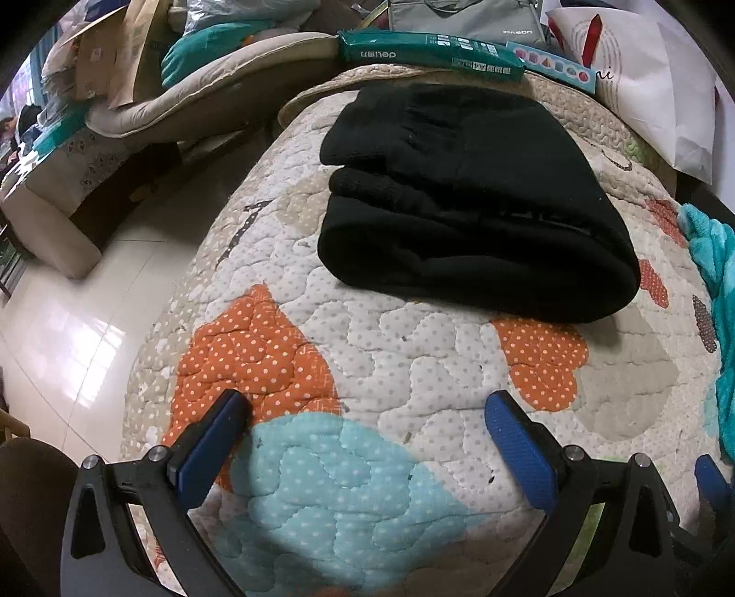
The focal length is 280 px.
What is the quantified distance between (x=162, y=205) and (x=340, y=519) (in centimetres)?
109.6

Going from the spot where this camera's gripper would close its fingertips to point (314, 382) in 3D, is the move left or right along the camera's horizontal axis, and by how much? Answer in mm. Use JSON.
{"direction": "left", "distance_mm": 20}

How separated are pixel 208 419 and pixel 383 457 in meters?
0.064

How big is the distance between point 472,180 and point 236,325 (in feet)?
0.410

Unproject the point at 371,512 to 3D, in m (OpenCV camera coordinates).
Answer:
(0.002, 0.072, 0.080)

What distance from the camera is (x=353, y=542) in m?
0.073

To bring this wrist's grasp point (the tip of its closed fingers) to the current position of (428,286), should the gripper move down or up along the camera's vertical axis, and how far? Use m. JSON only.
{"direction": "up", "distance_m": 0.045}

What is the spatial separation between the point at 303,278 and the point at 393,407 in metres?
0.075

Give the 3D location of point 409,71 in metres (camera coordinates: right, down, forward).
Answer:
(0.071, -0.393, 0.343)

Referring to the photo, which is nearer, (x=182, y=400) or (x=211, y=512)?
(x=211, y=512)

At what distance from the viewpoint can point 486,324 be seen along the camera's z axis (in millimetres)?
125

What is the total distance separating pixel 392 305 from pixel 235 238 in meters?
0.114

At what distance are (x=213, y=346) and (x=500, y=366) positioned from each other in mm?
133

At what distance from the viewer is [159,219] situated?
0.728 meters

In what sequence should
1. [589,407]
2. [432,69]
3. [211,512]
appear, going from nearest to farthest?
1. [211,512]
2. [589,407]
3. [432,69]

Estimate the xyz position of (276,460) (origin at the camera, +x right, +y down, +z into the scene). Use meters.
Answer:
(-0.033, 0.057, 0.091)

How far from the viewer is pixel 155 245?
659 mm

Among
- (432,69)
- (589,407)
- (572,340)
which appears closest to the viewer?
(589,407)

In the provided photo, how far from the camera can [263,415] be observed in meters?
0.101

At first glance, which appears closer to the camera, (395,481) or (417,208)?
(395,481)

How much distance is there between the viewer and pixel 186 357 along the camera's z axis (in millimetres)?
120

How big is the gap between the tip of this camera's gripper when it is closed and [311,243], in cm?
7.9

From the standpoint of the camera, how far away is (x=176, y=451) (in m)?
0.065

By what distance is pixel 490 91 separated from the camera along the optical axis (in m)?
0.155

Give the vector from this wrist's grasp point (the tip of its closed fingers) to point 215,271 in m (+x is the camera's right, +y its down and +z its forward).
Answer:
(-0.091, -0.057, 0.023)

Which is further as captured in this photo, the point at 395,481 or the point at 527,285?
the point at 527,285

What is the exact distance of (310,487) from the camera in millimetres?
85
